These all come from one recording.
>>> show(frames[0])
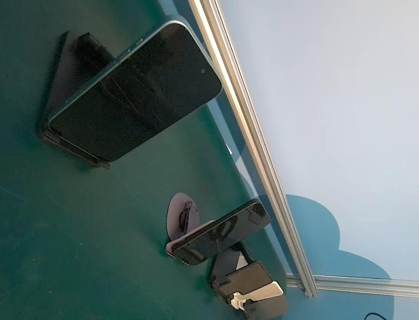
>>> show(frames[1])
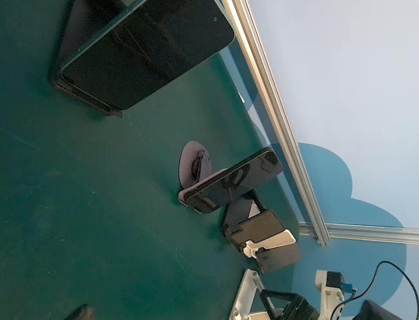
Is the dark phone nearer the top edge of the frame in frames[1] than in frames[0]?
yes
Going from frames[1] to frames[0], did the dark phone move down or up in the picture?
down
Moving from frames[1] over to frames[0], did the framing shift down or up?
up
